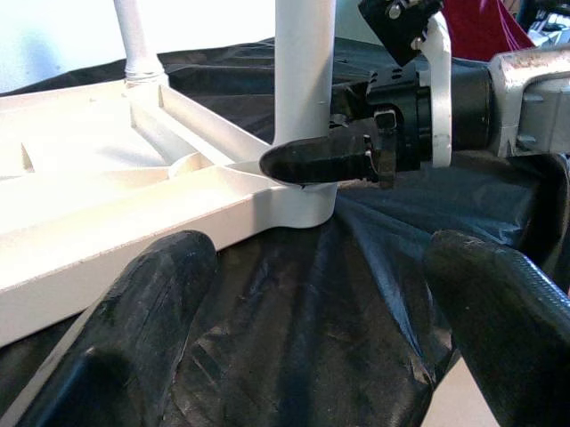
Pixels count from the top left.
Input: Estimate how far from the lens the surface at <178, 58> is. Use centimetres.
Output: approx. 62.1 centimetres
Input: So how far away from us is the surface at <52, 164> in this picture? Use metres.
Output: approx. 0.317 metres
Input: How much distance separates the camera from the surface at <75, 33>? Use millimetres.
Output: approx. 549 millimetres
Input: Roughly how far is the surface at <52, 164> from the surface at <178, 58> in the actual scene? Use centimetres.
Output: approx. 37.7 centimetres
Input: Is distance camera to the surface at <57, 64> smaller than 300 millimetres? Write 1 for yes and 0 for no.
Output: 0
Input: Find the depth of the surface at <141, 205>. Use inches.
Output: approx. 7.9 inches
